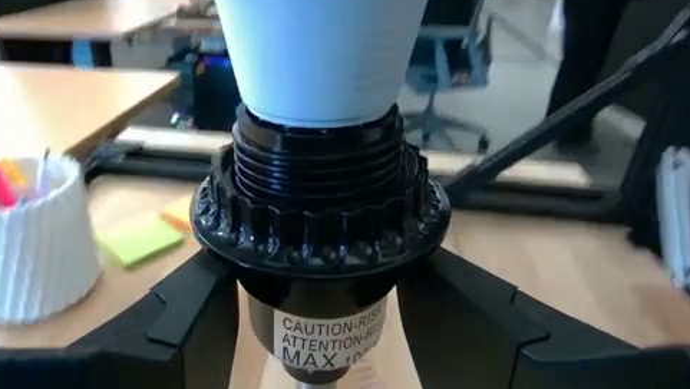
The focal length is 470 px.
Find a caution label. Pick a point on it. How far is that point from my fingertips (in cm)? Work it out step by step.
Where the fingertips would meet: at (325, 254), depth ≈ 11.0 cm
Caution label: at (319, 343), depth ≈ 9.6 cm
Forward = object depth - fingertip depth = 9.6 - 11.0 = -1.4 cm
Right of the fingertips ≈ -0.3 cm
Down from the fingertips ≈ 1.6 cm
Distance = sqrt(forward^2 + right^2 + down^2) = sqrt((-1.4)^2 + (-0.3)^2 + 1.6^2) = 2.1 cm
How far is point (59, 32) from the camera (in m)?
2.029
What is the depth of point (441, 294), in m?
0.081
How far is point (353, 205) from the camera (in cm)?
8.3
